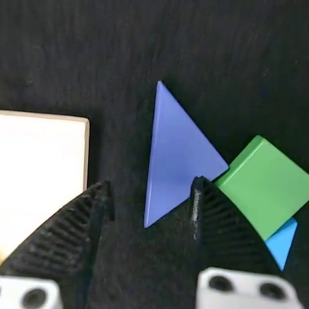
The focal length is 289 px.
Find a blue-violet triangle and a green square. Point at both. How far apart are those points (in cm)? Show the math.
Blue-violet triangle: at (178, 155), depth ≈ 12.4 cm
Green square: at (268, 183), depth ≈ 12.7 cm
Offset in the image plane ≈ 4.1 cm
Depth offset = 12.7 - 12.4 = 0.3 cm
Distance = √(offset in the image plane² + depth offset²) = √(4.1² + 0.3²) = 4.1 cm
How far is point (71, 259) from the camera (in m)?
0.085
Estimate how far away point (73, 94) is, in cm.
12.7
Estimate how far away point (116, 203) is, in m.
0.142
